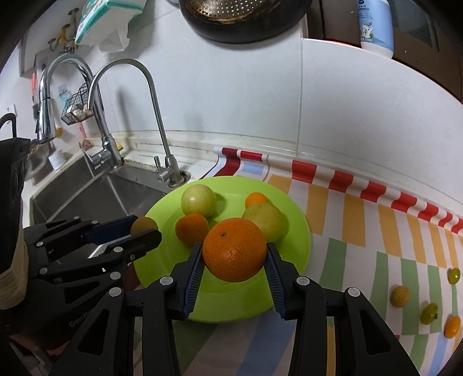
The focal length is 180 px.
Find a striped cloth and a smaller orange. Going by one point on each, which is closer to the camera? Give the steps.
Striped cloth: at (370, 244), depth ≈ 18.9 cm
Smaller orange: at (254, 196), depth ≈ 23.2 cm
Compare the depths: 18.9 < 23.2
Closer: striped cloth
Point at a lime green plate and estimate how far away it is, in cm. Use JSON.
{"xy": [220, 302], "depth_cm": 15.0}
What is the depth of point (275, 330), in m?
0.133
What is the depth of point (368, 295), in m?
0.138
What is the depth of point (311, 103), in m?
0.232
